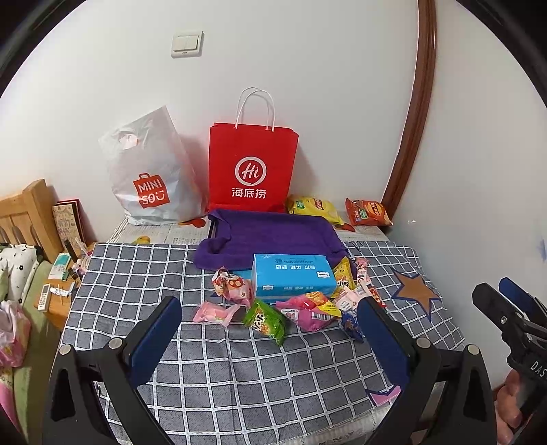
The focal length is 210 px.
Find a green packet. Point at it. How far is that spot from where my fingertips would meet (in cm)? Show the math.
Where the fingertips would meet: at (269, 292), depth ≈ 13.1 cm
Green packet: at (266, 320), depth ≈ 31.2 cm
Ahead = object depth - fingertip depth = 31.2 - 13.1 = 18.1 cm
Right of the fingertips ≈ -0.5 cm
Down from the fingertips ≈ 9.4 cm
Distance = sqrt(ahead^2 + right^2 + down^2) = sqrt(18.1^2 + (-0.5)^2 + 9.4^2) = 20.4 cm
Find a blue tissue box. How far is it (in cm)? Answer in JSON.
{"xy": [292, 279], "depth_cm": 37.4}
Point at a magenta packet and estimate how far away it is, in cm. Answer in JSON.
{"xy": [307, 311], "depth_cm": 31.9}
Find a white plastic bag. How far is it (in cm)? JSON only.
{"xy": [150, 171], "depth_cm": 44.1}
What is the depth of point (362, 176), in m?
0.718
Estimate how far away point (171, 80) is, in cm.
42.1
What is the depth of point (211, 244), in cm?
46.5
